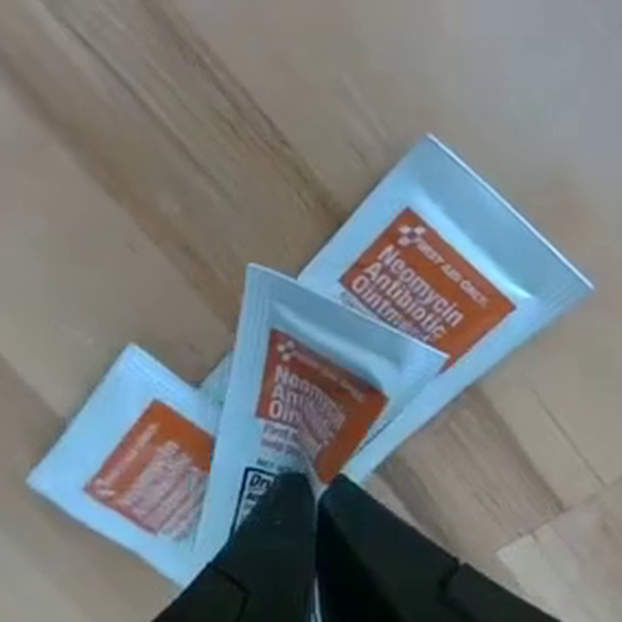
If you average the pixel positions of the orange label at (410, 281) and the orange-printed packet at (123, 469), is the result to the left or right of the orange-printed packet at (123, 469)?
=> right
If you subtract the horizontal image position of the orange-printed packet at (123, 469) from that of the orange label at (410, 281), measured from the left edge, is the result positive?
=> yes
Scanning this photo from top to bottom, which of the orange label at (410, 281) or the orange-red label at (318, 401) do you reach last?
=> the orange-red label
